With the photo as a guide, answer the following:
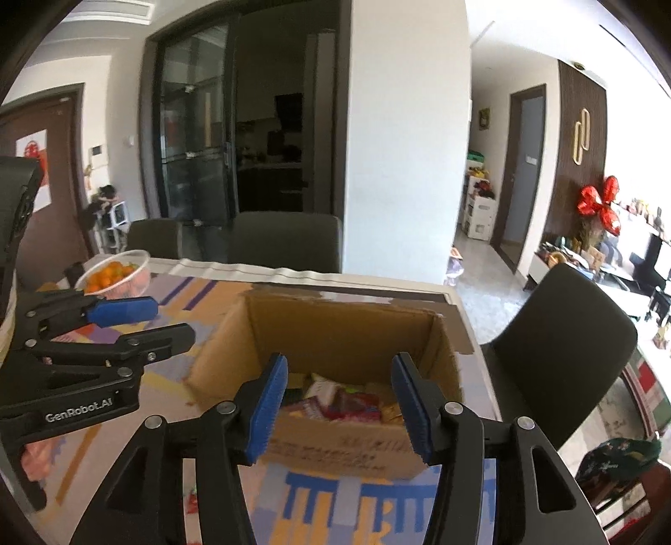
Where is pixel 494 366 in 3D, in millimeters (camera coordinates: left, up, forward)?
(-476, -239, 666)

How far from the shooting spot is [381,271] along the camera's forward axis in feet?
4.803

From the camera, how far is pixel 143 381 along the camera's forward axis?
1.065 feet

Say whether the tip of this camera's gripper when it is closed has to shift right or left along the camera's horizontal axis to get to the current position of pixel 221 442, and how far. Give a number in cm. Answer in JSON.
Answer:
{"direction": "left", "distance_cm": 3.4}

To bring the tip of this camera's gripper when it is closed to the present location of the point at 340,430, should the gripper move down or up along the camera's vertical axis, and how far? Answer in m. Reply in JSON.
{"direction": "down", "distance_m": 0.065}

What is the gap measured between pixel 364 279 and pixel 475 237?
3189 mm

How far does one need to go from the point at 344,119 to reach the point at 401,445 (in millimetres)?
1299

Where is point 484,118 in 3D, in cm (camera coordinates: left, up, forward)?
(-223.7, 262.8, 287.6)

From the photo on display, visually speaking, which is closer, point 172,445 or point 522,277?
point 172,445

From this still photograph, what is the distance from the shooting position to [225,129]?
1253 mm

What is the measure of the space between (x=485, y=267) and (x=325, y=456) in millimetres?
2764

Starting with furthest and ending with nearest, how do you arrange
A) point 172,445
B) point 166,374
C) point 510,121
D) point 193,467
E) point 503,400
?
point 510,121 → point 503,400 → point 166,374 → point 193,467 → point 172,445

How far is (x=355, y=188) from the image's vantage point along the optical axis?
124.6cm

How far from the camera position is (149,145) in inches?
51.86

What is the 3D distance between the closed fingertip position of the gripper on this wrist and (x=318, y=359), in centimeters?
21.6

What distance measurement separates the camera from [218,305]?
0.524 m

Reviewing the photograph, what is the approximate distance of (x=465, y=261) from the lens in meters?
2.533

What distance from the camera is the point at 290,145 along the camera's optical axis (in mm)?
3165

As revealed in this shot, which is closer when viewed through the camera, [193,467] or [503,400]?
[193,467]

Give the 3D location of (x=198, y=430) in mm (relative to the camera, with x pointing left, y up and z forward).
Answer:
(43, -43, 61)

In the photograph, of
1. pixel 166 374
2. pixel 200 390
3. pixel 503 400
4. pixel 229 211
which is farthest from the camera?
pixel 229 211

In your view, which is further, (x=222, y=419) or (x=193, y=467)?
(x=193, y=467)

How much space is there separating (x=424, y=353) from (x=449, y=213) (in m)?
1.142

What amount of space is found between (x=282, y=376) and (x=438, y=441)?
0.224 ft

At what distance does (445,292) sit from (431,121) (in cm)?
92.5

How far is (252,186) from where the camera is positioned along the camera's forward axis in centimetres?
328.9

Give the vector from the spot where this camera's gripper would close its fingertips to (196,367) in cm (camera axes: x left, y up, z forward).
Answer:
(12.7, -3.3, 6.7)
